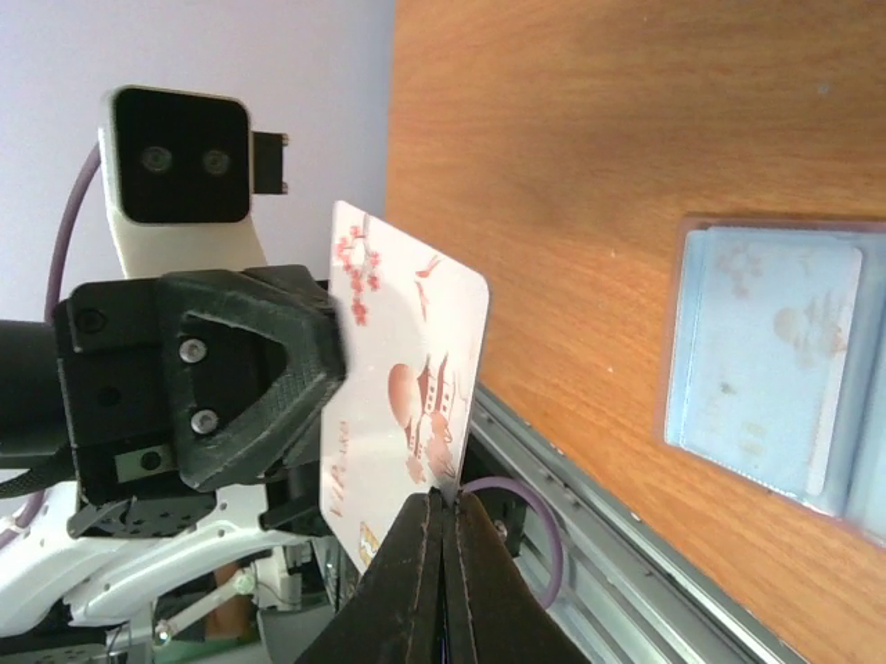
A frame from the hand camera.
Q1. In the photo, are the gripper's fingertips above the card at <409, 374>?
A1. No

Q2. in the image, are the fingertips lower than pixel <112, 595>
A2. No

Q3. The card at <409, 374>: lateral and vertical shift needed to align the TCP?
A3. Left: 6 millimetres, up: 22 millimetres

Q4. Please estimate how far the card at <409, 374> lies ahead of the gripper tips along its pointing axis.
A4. About 14 millimetres

